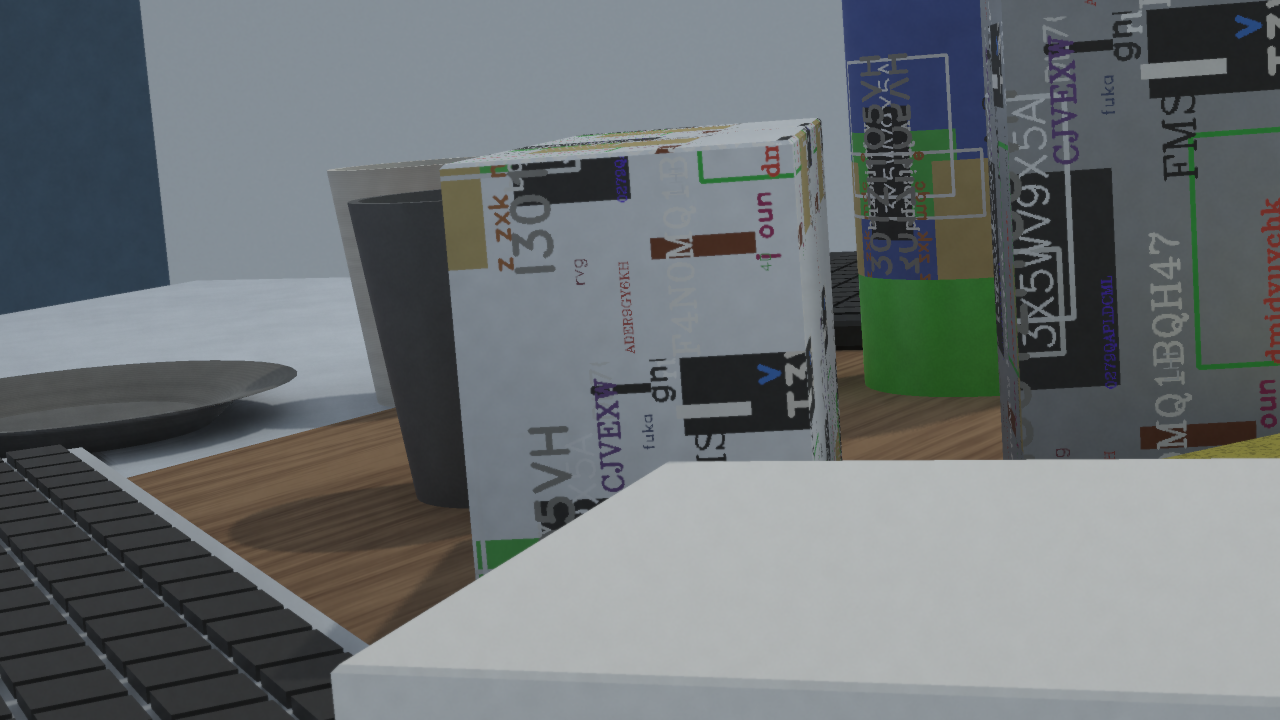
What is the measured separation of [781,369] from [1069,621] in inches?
5.45

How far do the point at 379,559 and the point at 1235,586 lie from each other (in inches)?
11.54

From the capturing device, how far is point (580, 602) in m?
0.249

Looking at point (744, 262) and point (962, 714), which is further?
point (744, 262)

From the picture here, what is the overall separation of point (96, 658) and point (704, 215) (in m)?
0.135

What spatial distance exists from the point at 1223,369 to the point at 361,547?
0.712 feet

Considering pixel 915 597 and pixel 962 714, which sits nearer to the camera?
pixel 962 714

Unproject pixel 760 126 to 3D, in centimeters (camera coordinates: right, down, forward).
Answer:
(2.8, -5.5, 46.7)

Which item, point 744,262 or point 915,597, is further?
point 744,262

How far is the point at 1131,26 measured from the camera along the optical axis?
0.439 m

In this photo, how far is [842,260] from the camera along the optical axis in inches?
41.14

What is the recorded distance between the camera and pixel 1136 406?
0.451 meters

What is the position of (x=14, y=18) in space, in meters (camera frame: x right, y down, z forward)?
(-1.010, -0.552, 3.196)

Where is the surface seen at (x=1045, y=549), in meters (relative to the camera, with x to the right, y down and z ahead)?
(0.053, 0.025, 0.258)

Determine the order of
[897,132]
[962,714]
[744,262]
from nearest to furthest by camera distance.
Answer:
[962,714]
[744,262]
[897,132]

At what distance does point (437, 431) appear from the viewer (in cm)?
54.3

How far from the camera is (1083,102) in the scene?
442 mm

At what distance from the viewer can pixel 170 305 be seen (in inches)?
48.15

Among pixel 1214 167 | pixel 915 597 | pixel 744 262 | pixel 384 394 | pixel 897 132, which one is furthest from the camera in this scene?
pixel 384 394

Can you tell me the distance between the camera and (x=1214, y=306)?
0.446 metres

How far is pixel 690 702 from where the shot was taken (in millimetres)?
214

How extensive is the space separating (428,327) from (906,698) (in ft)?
1.121

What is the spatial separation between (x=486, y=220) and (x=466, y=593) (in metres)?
0.117
